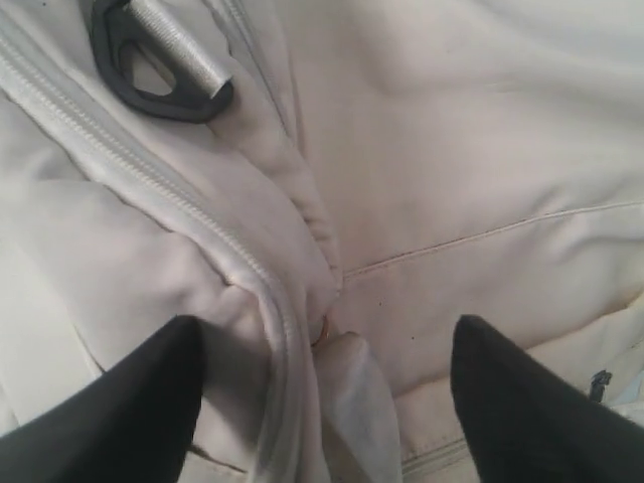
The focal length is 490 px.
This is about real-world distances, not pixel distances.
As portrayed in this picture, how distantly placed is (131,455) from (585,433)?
2.68 inches

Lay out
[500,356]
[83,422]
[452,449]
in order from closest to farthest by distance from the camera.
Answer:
1. [83,422]
2. [500,356]
3. [452,449]

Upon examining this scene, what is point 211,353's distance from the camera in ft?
0.382

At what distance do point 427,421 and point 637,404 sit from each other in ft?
0.352

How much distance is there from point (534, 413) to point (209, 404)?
7.3cm

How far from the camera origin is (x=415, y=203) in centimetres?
23.9

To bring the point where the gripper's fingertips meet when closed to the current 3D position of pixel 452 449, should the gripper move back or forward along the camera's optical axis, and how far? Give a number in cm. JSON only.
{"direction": "forward", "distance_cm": 11.6}

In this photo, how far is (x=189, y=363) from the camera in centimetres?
10.6

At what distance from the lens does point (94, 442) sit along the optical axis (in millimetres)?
68

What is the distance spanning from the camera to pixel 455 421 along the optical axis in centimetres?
23.8

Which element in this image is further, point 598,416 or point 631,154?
point 631,154

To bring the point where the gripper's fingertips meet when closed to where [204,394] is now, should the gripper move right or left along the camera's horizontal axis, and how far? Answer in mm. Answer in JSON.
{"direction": "left", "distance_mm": 29}

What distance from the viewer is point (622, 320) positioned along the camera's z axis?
0.876 ft

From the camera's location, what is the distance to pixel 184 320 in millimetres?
110

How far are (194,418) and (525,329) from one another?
0.200m

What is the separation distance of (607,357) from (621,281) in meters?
0.044

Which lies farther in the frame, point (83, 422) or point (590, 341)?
point (590, 341)

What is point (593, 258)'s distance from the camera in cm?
26.9

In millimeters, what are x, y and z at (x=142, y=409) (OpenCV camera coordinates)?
(-30, 32, 84)

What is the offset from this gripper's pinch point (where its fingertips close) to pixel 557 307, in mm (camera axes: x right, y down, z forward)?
(123, 15, 143)

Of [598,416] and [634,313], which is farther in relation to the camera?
[634,313]

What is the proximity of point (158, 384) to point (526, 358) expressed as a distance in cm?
6.9

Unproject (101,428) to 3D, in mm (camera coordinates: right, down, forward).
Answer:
(-32, 30, 72)

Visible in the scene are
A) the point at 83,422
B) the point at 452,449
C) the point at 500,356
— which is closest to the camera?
the point at 83,422

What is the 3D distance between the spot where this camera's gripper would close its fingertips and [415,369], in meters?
0.136

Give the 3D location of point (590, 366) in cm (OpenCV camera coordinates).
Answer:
(13.7, 7.6, 25.5)

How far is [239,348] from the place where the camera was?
0.378 feet
